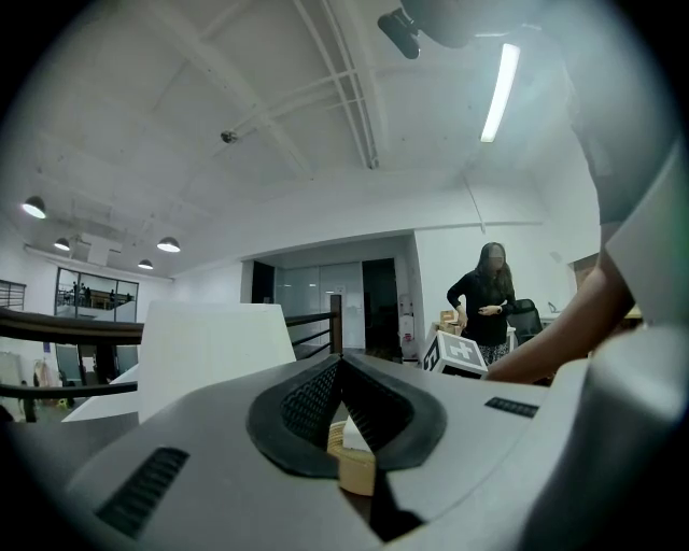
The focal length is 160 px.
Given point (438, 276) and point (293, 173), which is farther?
point (293, 173)

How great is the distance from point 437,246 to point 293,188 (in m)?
2.809

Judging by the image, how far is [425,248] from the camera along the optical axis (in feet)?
7.022

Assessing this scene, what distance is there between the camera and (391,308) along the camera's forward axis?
13.698ft

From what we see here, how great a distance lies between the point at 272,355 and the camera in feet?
0.473

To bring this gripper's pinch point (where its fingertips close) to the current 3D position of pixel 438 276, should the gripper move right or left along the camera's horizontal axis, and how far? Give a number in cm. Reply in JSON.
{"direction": "right", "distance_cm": 130.4}

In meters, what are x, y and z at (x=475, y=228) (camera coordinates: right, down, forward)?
(1.934, -0.681, 1.940)

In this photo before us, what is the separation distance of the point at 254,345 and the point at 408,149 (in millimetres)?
3117

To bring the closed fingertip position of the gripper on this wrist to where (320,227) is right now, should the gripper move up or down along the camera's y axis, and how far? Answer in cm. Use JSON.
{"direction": "up", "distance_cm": 84.7}

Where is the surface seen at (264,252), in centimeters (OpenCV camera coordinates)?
(-151.6, -44.2, 294.5)

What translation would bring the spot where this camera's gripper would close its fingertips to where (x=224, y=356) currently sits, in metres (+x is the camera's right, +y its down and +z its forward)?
(-0.108, 0.016, 0.001)

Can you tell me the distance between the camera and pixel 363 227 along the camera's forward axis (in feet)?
7.916

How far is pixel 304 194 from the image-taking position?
284.9 cm

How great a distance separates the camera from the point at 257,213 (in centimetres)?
314.1

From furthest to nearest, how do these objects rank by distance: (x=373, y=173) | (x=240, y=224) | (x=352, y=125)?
1. (x=240, y=224)
2. (x=373, y=173)
3. (x=352, y=125)

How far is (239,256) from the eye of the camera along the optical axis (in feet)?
10.270

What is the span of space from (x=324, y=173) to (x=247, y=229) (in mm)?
2011

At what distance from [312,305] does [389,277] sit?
229.4cm

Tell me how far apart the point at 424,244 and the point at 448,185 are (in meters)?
1.108

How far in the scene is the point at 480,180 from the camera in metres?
1.947

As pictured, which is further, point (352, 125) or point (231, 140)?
point (352, 125)

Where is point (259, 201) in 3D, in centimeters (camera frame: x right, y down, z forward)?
(-182.8, -162.5, 318.5)

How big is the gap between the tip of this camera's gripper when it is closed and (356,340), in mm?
4335

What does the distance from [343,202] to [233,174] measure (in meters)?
2.323

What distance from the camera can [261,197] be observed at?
3.169 meters

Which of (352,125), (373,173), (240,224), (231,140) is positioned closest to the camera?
(231,140)
